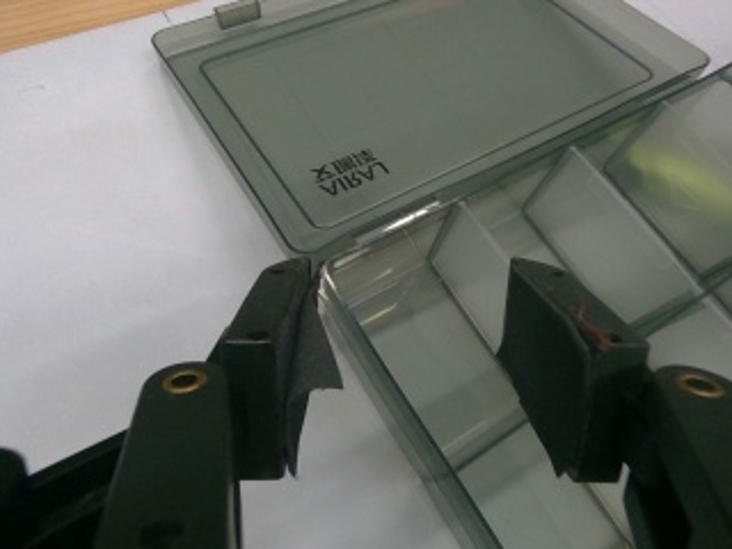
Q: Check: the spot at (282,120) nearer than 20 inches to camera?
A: Yes
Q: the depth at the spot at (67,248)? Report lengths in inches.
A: 6.9 inches
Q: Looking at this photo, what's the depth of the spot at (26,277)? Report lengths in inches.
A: 6.7 inches
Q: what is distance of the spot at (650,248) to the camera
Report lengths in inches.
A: 6.3 inches
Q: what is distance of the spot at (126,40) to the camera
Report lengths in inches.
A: 8.7 inches
